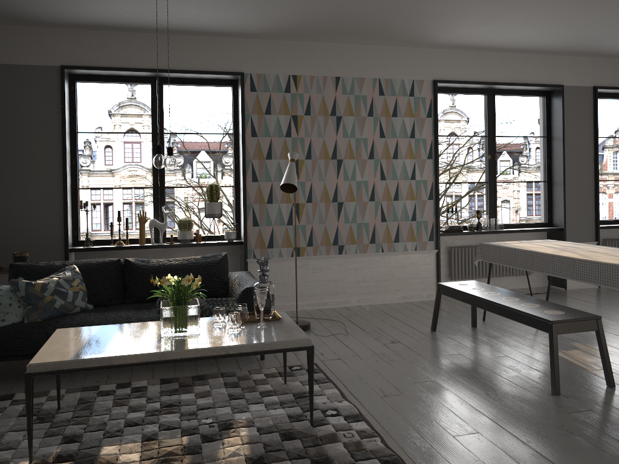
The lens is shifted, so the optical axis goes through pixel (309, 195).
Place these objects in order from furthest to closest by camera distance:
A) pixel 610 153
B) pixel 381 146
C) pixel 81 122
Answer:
1. pixel 610 153
2. pixel 81 122
3. pixel 381 146

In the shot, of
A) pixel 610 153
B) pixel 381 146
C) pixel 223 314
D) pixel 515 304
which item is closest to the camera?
pixel 223 314

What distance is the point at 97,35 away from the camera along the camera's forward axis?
5.43 m

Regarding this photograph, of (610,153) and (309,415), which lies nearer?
(309,415)

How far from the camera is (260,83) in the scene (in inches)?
231

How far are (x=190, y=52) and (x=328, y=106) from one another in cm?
161

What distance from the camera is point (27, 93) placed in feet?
17.3

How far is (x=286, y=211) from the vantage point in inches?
234

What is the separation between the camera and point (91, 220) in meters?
34.3

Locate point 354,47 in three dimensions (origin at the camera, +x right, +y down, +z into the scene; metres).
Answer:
(0.52, -1.70, 6.14)

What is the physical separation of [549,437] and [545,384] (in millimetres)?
822

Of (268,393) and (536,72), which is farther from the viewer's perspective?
(536,72)

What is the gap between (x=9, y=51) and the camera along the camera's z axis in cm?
523

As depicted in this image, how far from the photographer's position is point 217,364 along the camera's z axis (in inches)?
163

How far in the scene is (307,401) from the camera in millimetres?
3315

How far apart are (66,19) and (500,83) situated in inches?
193

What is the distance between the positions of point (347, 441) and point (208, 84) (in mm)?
4232

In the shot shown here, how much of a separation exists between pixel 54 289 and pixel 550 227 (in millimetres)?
5865

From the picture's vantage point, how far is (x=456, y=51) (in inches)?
255

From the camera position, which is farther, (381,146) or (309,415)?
(381,146)

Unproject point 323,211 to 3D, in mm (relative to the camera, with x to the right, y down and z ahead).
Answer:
(161, 178, 6050)

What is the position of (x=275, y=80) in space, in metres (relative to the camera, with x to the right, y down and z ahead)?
(-0.38, -1.28, 5.91)

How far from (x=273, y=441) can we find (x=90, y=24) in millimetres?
4312
